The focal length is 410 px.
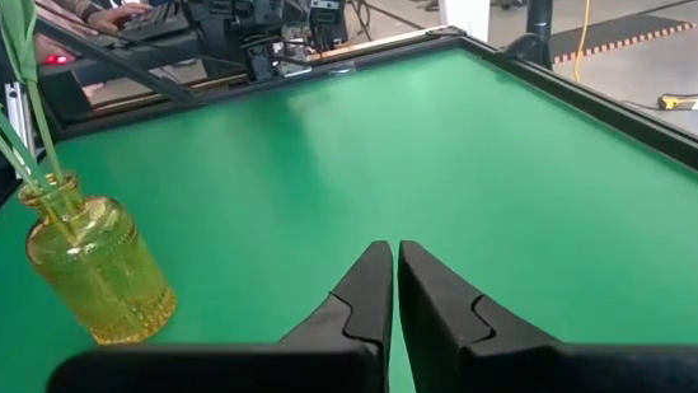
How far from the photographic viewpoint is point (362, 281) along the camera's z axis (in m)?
0.080

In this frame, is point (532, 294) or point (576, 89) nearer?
point (532, 294)

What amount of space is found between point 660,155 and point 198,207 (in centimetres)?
46.8

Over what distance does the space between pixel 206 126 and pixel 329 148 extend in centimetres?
23.7

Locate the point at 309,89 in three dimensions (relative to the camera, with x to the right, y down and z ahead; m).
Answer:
(-0.066, -0.180, 0.691)

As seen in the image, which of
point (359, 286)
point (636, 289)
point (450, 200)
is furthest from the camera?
point (450, 200)

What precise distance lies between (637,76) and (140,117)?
2.774m

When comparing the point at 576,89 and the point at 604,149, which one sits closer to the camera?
the point at 604,149

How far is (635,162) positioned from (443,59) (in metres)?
0.400

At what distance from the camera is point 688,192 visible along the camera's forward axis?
1.101ft

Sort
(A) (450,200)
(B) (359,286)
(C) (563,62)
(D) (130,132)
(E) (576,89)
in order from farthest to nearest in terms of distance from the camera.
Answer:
(C) (563,62)
(D) (130,132)
(E) (576,89)
(A) (450,200)
(B) (359,286)

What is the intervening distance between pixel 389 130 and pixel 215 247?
0.257 metres

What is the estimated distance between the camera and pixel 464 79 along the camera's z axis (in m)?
0.616

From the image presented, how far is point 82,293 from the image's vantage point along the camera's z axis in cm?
27.1

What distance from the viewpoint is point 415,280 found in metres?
0.081

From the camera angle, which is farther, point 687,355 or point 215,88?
point 215,88

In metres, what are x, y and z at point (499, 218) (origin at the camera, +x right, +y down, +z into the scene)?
(0.129, 0.019, 0.350)

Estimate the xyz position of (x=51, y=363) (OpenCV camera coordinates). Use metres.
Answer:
(-0.216, 0.121, 0.299)

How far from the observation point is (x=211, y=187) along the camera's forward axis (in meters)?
0.473

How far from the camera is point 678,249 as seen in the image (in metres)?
0.287

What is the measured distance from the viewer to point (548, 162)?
1.332 ft

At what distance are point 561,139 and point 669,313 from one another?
0.235m

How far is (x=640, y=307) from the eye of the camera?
25.6 cm
